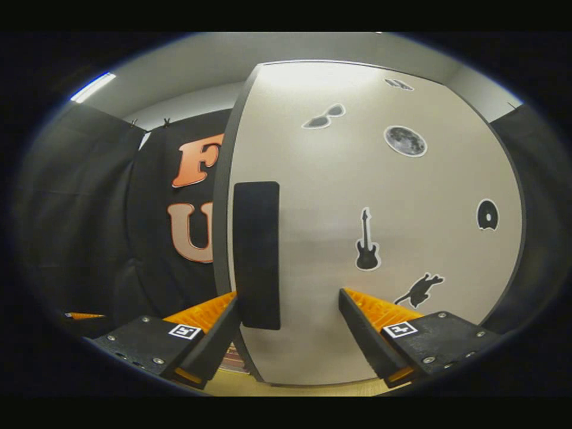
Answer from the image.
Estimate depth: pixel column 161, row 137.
60.3 centimetres.

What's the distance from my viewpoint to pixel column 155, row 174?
63.0 centimetres.

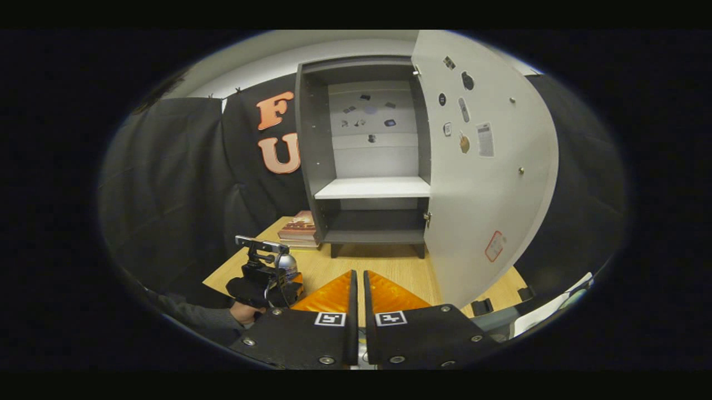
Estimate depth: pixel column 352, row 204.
87.5 centimetres.

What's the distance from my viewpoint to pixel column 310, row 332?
5.4 centimetres.

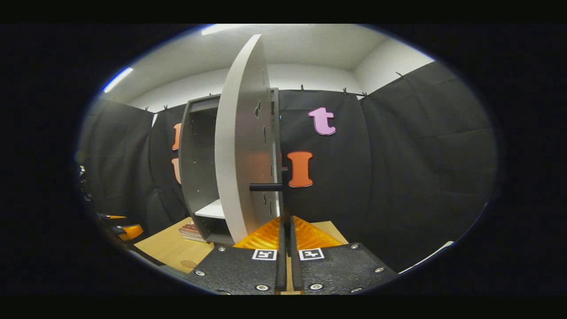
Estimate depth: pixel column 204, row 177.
62.3 centimetres.

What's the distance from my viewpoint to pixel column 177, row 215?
89.8 centimetres.

